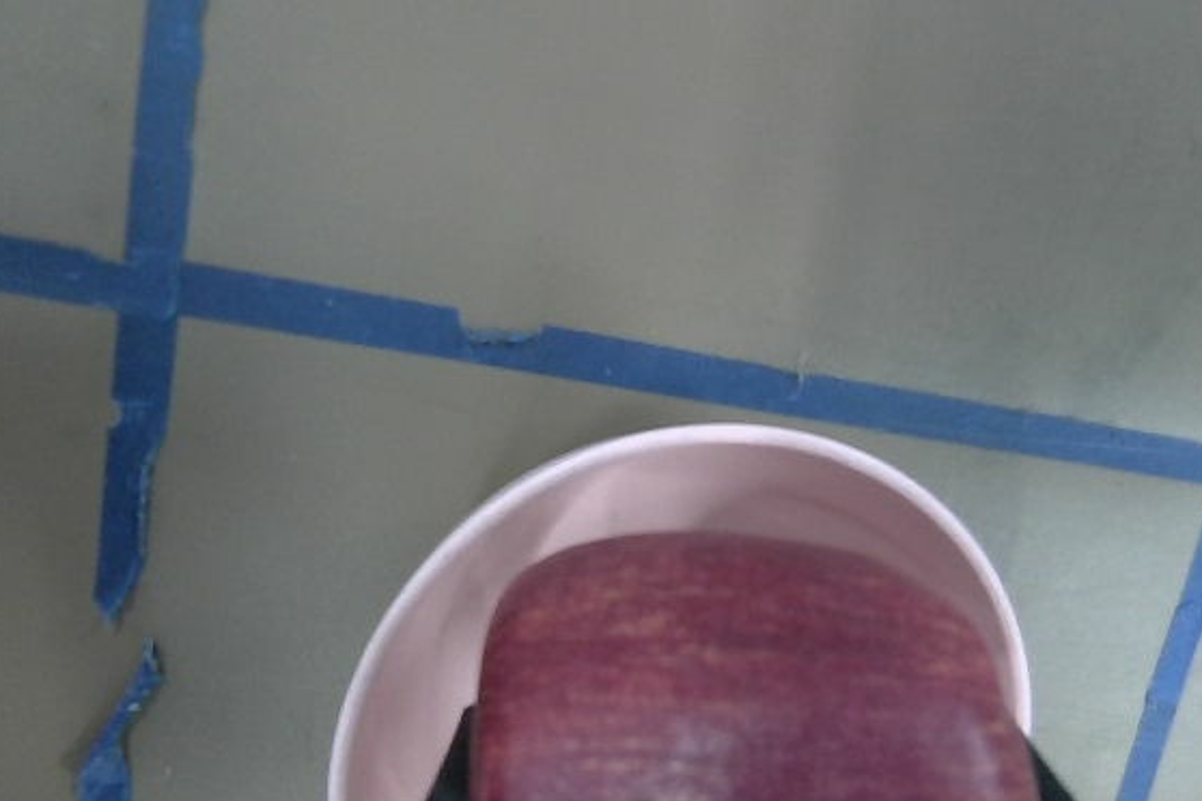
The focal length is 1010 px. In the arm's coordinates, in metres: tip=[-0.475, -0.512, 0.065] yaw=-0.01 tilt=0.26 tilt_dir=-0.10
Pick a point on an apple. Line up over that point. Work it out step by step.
Apple: at (755, 797)
Spot straight below the gripper: (732, 757)
Offset right in the picture ~ -0.012 m (as if seen from straight overhead; perspective puts the point's pixel right of the landing spot)
Offset up in the picture ~ 0.019 m (as if seen from straight overhead; perspective puts the point's pixel below the landing spot)
Picture right, in the arm's axes = (cos(yaw), sin(yaw)) = (cos(-0.01), sin(-0.01)) = (1.000, -0.010)
Picture up, in the arm's axes = (-sin(yaw), cos(yaw)) = (0.010, 1.000)
Move = offset right * picture right + offset up * picture up = -0.012 * (1.000, -0.010) + 0.019 * (0.010, 1.000) = (-0.012, 0.019) m
Target = tip + move = (-0.475, -0.512) + (-0.012, 0.019) = (-0.487, -0.493) m
Distance to move = sqrt((-0.012)**2 + 0.019**2) = 0.022 m
Already lined up (within 0.02 m)? 0.022 >= 0.02, so no
